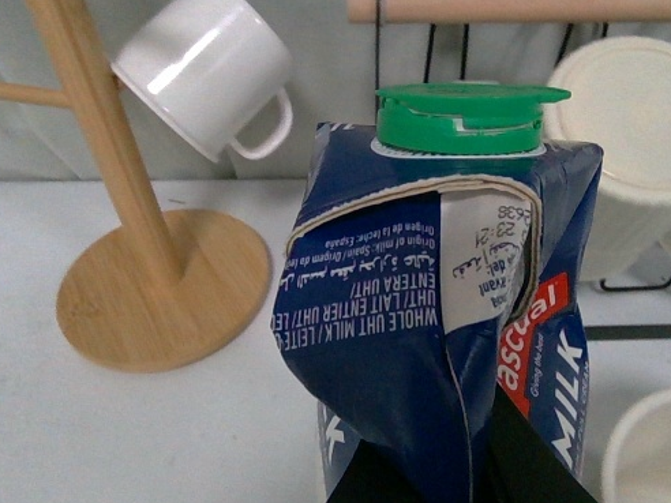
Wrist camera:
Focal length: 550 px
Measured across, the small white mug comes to 8.9 centimetres.
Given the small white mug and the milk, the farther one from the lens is the small white mug.
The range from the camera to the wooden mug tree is 26.8 centimetres.
